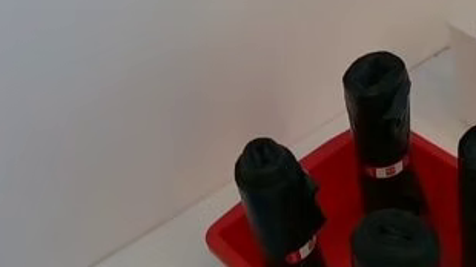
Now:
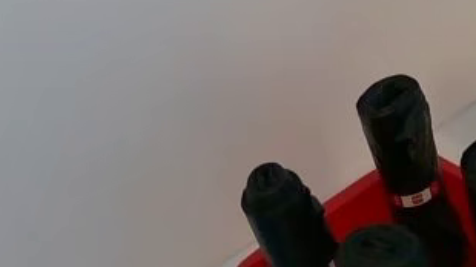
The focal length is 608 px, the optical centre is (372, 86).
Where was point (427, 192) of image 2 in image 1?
[400, 164]
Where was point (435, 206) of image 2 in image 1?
[404, 177]
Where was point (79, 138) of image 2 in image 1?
[36, 95]
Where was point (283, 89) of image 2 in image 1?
[245, 48]
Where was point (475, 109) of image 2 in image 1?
[418, 71]
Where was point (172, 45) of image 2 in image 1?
[140, 0]
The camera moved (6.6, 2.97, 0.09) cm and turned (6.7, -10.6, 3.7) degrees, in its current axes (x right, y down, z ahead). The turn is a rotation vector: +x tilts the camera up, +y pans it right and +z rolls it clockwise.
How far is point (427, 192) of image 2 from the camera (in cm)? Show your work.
In image 1: (400, 164)
Lens distortion: small
Without the rotation = (400, 164) rotated by (-6.7, 10.6, -3.7) degrees = (525, 235)
Shift in x = 525 - 427 = 98 px
Pixels from centre = 525 - 372 = 153 px
Depth = (focal length * move right - pixels from centre * move ahead) / shift = (608 * 6.6 - 153 * 0.09) / 98 = (4012.8 - 13.77) / 98 = 3999.03 / 98 = 40.8 cm
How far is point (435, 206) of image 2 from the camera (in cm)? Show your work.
In image 1: (404, 177)
Lens distortion: small
Without the rotation = (404, 177) rotated by (-6.7, 10.6, -3.7) degrees = (530, 249)
Shift in x = 530 - 435 = 95 px
Pixels from centre = 530 - 372 = 158 px
Depth = (focal length * move right - pixels from centre * move ahead) / shift = (608 * 6.6 - 158 * 0.09) / 95 = (4012.8 - 14.22) / 95 = 3998.58 / 95 = 42.1 cm
